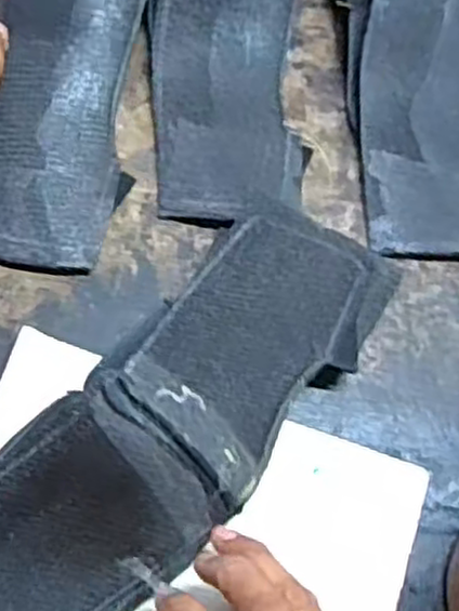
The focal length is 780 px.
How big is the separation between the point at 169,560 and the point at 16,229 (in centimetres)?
21.0

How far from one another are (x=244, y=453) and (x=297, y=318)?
0.098 metres

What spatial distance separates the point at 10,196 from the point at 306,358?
0.191 m

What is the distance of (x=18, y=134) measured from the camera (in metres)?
0.459

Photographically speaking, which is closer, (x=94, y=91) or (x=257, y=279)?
(x=257, y=279)

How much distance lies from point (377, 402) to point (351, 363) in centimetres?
3.1

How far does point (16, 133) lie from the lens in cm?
46.0

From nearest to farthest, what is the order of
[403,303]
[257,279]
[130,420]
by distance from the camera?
[130,420] → [257,279] → [403,303]

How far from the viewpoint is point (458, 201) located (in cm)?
48.8

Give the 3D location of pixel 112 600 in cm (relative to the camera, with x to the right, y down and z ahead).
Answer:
(-5.2, 13.2, 33.3)

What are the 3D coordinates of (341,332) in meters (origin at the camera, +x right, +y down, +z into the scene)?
(0.058, 0.016, 0.425)

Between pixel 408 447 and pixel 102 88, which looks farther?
pixel 102 88

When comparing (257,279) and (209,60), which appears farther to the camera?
(209,60)

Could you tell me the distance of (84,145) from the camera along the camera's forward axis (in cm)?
46.5

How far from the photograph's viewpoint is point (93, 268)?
1.463ft

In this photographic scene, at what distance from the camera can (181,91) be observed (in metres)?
0.494

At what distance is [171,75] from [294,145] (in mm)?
85

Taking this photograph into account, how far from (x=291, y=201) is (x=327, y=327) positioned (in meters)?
0.090

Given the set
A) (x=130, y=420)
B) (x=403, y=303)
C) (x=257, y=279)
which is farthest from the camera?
(x=403, y=303)

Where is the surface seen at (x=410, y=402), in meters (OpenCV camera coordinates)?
(0.099, 0.055, 0.443)

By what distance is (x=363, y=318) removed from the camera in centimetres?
44.0

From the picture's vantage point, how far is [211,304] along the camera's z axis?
1.313ft

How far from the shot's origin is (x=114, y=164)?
1.528 ft
